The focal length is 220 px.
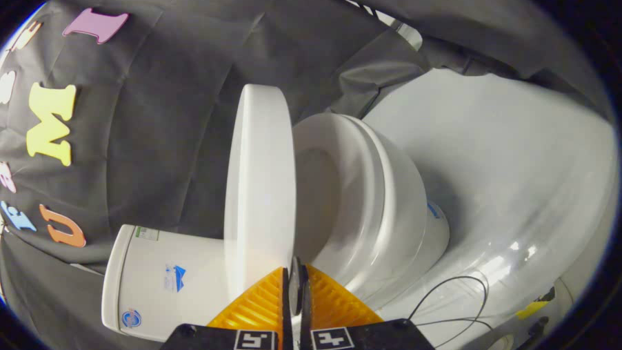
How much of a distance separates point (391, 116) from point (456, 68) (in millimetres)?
360

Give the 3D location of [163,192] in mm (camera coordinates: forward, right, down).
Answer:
(880, -691, 93)

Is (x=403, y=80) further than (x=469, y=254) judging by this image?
Yes

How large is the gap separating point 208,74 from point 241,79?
140 millimetres

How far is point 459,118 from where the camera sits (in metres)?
0.534

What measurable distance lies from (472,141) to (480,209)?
211 mm

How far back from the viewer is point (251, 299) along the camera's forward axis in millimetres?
99

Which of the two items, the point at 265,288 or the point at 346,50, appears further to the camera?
the point at 346,50

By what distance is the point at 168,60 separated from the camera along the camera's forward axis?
0.602 m

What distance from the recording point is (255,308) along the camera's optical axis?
0.091 metres

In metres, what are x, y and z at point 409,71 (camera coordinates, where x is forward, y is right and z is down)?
(0.708, 0.388, -0.457)

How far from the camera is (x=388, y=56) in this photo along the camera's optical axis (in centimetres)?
70.4

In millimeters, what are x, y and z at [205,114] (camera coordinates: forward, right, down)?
(808, -425, -287)

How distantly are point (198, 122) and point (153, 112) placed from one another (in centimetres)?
20.5

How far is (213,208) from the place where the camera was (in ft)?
3.487

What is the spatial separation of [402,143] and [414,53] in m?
0.418

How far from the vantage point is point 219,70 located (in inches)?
28.72

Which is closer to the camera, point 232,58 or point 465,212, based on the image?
point 465,212

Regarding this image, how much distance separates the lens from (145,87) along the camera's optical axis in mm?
612

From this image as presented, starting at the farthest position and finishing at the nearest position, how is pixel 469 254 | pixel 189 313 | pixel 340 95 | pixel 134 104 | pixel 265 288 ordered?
pixel 340 95 → pixel 134 104 → pixel 469 254 → pixel 189 313 → pixel 265 288

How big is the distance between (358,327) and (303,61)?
3.072ft

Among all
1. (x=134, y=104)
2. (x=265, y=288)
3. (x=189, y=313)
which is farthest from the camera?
(x=134, y=104)

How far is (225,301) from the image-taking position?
399mm
